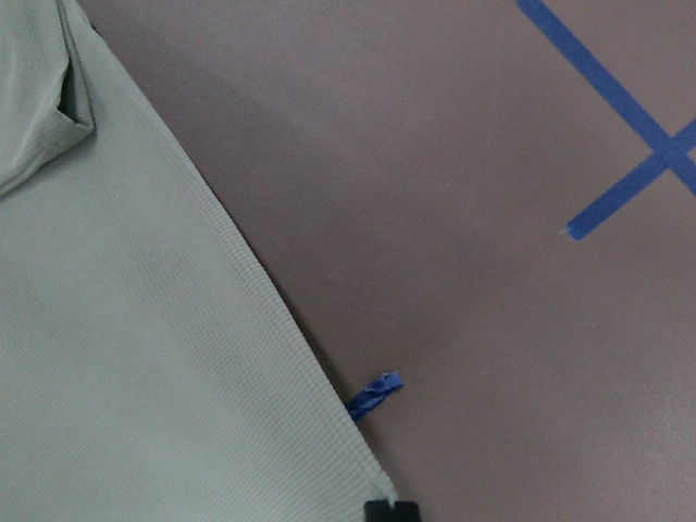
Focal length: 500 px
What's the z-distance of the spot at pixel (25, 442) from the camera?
273 mm

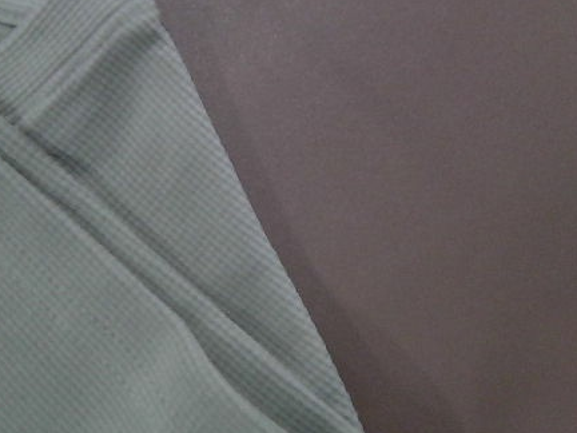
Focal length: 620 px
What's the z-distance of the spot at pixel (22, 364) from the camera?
161 mm

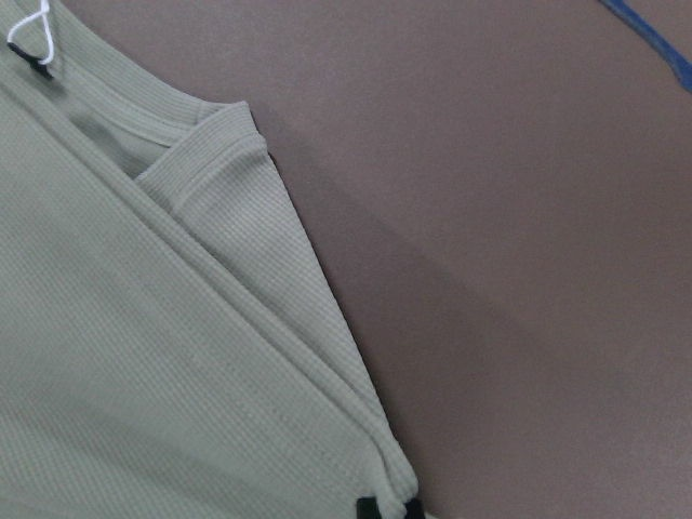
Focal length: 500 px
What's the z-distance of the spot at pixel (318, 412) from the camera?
182 mm

